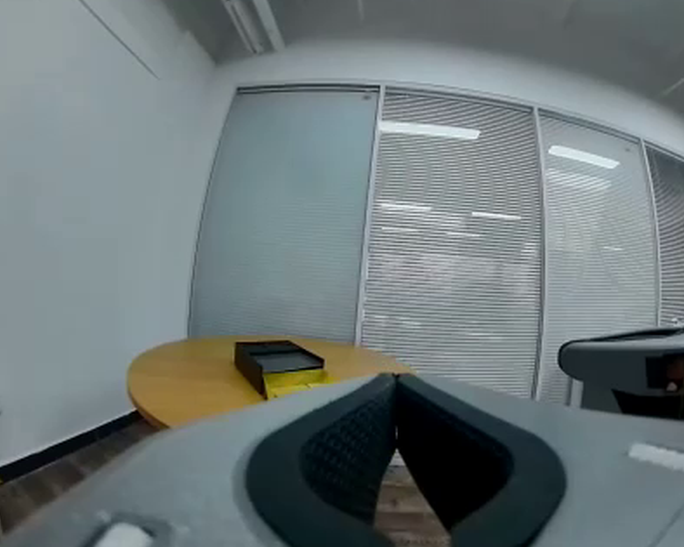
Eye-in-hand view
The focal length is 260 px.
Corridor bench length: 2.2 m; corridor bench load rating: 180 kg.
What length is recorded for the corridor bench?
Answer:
2.2 m
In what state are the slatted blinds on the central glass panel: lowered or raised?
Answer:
The blinds on the central panel are lowered.
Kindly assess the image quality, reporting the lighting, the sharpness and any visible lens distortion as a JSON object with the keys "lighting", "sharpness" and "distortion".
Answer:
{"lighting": "dim and cool-toned", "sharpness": "somewhat soft", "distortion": "wide-angle curvature"}
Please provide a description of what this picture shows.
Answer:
The picture shows an office-like room seen past dark gripper fingers, with a round wooden table holding a black and yellow box in front of glass partitions fitted with blinds.
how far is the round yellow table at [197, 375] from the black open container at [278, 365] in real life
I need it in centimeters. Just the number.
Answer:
24.2
